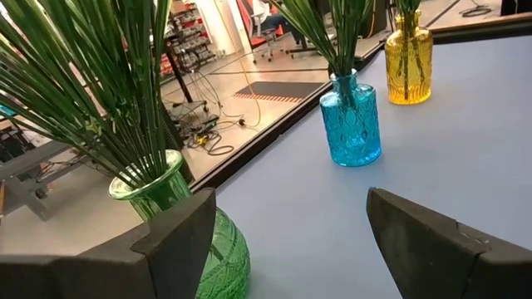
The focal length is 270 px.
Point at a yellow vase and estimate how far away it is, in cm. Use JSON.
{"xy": [409, 42], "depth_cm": 37.7}
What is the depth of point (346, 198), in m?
0.289
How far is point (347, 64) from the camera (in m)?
0.284
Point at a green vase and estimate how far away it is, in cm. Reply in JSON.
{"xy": [226, 270], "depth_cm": 19.5}
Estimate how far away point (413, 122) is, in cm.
37.0
